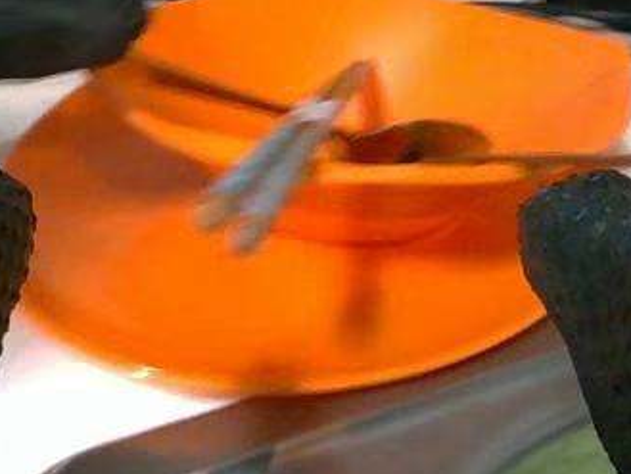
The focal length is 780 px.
### How far off is the spot at pixel (495,277) from whoever took this picture, in m?
Roughly 0.259 m.

### Compare the spot at pixel (467,450) with the spot at pixel (405,52): which one is closer to the camera?
The spot at pixel (467,450).

### Straight-line distance, the spot at pixel (240,465) to the spot at pixel (71,309), in m?
Roughly 0.072 m.

### Would the spot at pixel (392,261) be more than 0.63 m from the camera in this shot? (Y/N)
N.

### The spot at pixel (71,309) closer than the spot at pixel (240,465)? (Y/N)
N.

### quick q: the spot at pixel (296,52) under 0.2 m from the cam? (Y/N)
N.

### What's the 3D distance the spot at pixel (392,261) to the spot at pixel (296,52), in m?
Roughly 0.123 m.

